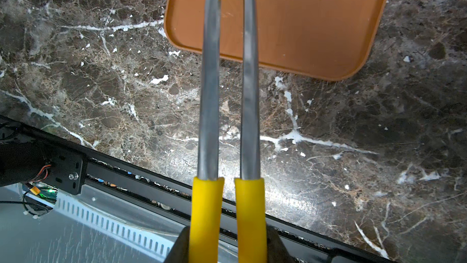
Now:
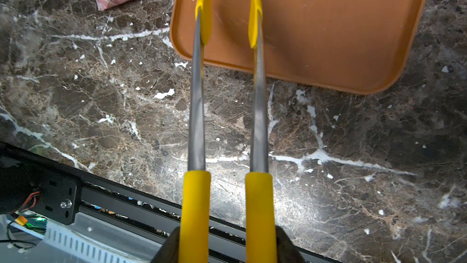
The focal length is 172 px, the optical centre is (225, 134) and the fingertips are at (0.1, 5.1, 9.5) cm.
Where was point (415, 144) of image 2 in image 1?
[378, 126]
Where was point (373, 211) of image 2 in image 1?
[340, 185]
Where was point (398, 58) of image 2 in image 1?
[364, 48]
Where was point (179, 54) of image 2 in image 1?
[173, 44]
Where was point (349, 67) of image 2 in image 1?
[321, 57]
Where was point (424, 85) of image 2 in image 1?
[388, 73]
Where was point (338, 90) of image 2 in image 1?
[312, 77]
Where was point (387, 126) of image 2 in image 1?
[354, 110]
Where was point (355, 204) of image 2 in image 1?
[324, 179]
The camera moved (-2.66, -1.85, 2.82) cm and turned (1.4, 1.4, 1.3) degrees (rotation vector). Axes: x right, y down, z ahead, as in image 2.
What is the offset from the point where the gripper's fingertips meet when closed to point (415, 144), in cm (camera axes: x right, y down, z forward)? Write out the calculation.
Match in image 1: (378, 126)
Lens distortion: small
Without the rotation = (378, 126) rotated by (-1.4, -1.4, -1.3) degrees = (370, 127)
Shift in x = 370 - 415 = -45 px
Pixels from centre = 370 - 225 = 145 px
Depth = (focal length · move right - pixels from centre · move ahead) / shift = (172 · (-2.66) - 145 · 2.82) / (-45) = (-457.52 - 408.9) / (-45) = -866.42 / (-45) = 19.3 cm
Right of the camera = (x - centre x) · depth / focal length = (415 - 225) · 19.3 / 172 = 21.3 cm
Down from the camera = (y - centre y) · depth / focal length = (144 - 134) · 19.3 / 172 = 1.1 cm
From the fingertips = (right, down, depth) - fingertips = (21.3, 1.1, 19.3) - (0.1, 5.1, 9.5) = (21.2, -4.0, 9.8) cm
Between the fingers? no
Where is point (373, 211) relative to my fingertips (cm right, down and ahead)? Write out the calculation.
Match in image 1: (340, 185)
Lens distortion: small
Without the rotation = (340, 185) rotated by (-1.4, -1.4, -1.3) degrees = (336, 186)
Shift in x = 336 - 373 = -37 px
Pixels from centre = 336 - 225 = 111 px
Depth = (focal length · move right - pixels from centre · move ahead) / shift = (172 · (-2.66) - 111 · 2.82) / (-37) = (-457.52 - 313.02) / (-37) = -770.54 / (-37) = 20.8 cm
Right of the camera ≈ 17.9 cm
Down from the camera ≈ 8.6 cm
From the fingertips = (right, down, depth) - fingertips = (17.9, 8.6, 20.8) - (0.1, 5.1, 9.5) = (17.8, 3.5, 11.3) cm
Between the fingers? no
